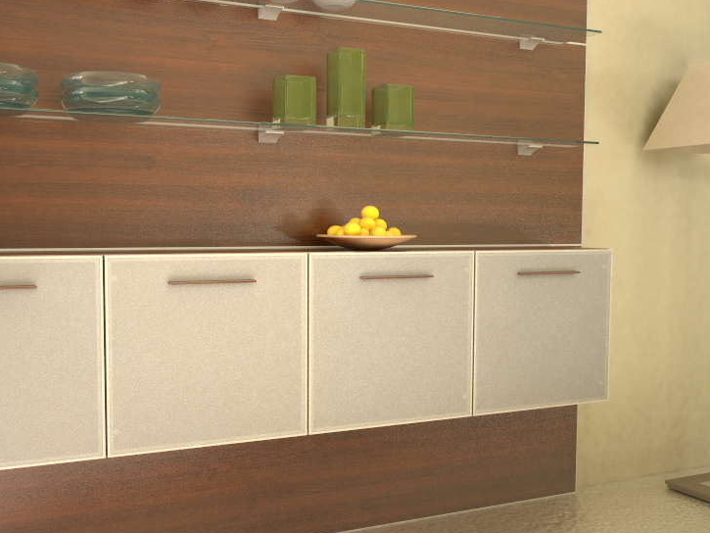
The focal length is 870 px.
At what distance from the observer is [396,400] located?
9.27ft

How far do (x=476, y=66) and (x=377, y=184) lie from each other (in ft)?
2.04

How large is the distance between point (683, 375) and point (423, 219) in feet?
5.17

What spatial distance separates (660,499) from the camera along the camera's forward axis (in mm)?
3570

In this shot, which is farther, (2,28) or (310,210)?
(310,210)

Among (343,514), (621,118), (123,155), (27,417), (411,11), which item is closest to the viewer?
(27,417)

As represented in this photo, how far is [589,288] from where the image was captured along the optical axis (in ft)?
10.4

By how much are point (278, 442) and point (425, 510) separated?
691 millimetres

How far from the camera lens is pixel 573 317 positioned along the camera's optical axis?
315cm

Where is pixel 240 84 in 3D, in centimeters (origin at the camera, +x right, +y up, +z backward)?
(-38, 60, -289)

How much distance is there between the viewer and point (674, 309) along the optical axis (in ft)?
12.8

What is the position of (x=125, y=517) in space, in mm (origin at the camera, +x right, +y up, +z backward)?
(-742, -813, -2784)

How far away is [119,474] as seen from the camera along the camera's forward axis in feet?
9.08

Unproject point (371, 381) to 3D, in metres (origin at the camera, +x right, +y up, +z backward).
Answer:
(0.05, -0.37, -2.78)

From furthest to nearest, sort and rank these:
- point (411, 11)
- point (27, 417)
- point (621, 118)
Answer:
point (621, 118)
point (411, 11)
point (27, 417)

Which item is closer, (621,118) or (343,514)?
(343,514)

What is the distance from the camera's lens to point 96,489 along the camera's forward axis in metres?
2.74

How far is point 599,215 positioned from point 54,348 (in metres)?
2.33

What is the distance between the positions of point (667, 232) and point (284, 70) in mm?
1927

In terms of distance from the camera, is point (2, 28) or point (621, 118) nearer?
point (2, 28)

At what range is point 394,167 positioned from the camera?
3.18 meters

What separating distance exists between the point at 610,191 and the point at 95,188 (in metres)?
2.15

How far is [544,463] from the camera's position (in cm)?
356
